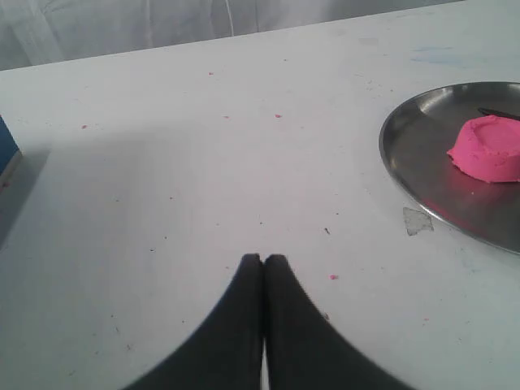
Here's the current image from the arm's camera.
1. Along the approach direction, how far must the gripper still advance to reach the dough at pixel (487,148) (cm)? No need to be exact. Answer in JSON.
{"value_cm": 22}
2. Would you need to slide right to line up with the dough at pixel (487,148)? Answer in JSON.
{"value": true}
